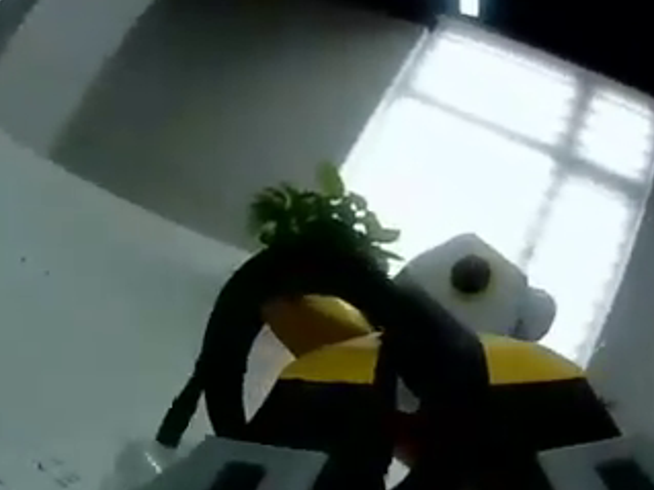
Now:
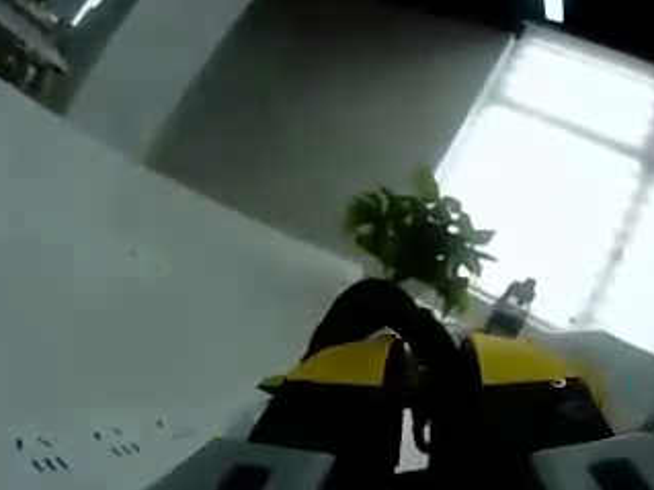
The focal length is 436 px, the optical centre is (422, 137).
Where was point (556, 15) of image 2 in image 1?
[472, 10]
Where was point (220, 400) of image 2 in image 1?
[109, 429]
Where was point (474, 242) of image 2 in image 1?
[381, 241]
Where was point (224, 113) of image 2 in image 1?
[133, 102]
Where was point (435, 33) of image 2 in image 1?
[348, 24]
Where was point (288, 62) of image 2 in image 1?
[198, 50]
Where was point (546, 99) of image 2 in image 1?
[458, 94]
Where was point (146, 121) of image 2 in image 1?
[55, 110]
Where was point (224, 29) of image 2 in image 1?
[136, 14]
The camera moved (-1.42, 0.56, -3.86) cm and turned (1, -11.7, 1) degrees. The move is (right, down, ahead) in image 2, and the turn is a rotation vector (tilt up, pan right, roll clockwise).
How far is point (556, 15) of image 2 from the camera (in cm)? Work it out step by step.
Same point in image 1: (472, 10)
Lens distortion: too large to triangulate
Depth by eye ≈ 248.8 cm
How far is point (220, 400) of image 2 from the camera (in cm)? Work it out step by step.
Same point in image 1: (109, 429)
Lens distortion: too large to triangulate
Depth by eye ≈ 25.8 cm
